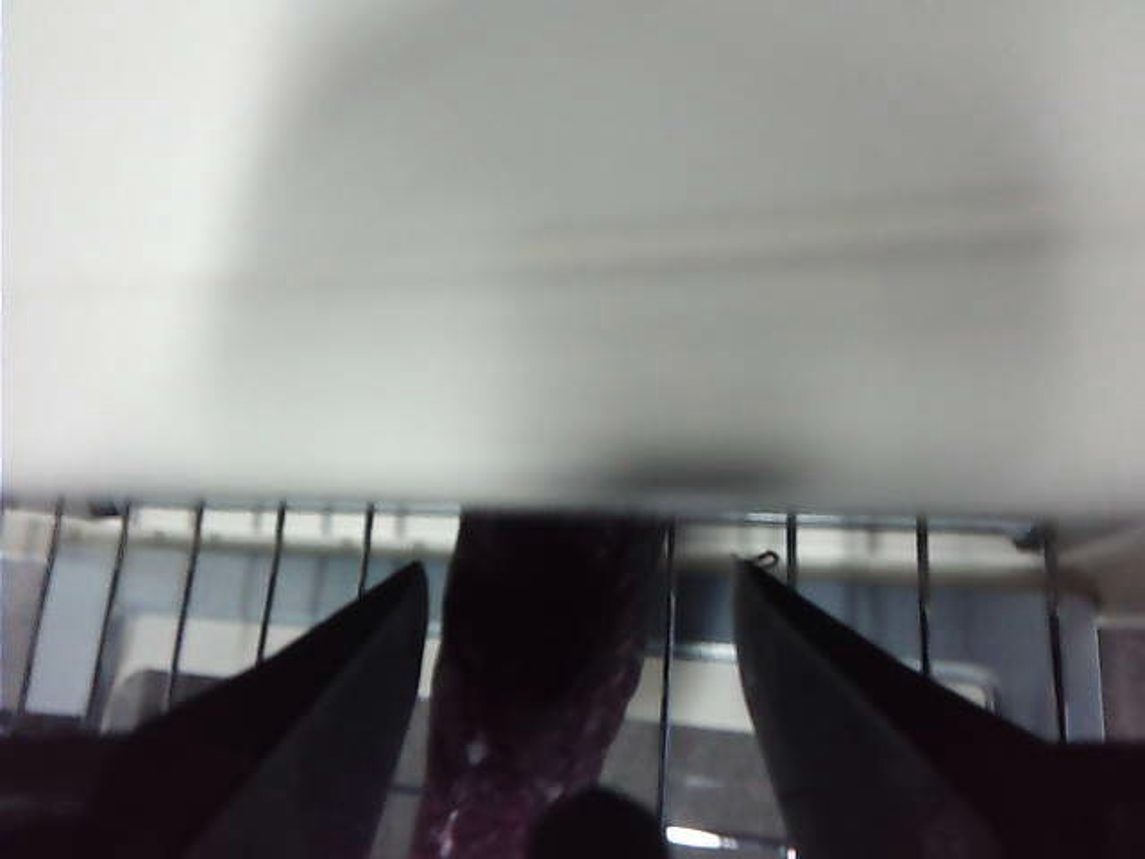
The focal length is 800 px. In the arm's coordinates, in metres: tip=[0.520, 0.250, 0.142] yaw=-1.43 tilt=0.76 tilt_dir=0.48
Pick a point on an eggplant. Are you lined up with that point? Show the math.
Eggplant: at (539, 680)
Going straight down, the gripper lands at: (603, 624)
Gap right in the image ≈ -0.010 m
Gap up in the image ≈ -0.009 m
Image right, in the arm's axes = (cos(yaw), sin(yaw)) = (cos(-1.43), sin(-1.43)) = (0.140, -0.990)
Image up, in the arm's axes = (-sin(yaw), cos(yaw)) = (0.990, 0.140)
Move = gap right · image right + gap up · image up = -0.010 · (0.140, -0.990) + (-0.009) · (0.990, 0.140) = (-0.010, 0.009) m
Target = tip + move = (0.520, 0.250) + (-0.010, 0.009) = (0.510, 0.259) m
Distance to move = √((-0.010)² + 0.009²) = 0.013 m
Lined up (within 0.02 m)? 0.013 < 0.02, so yes
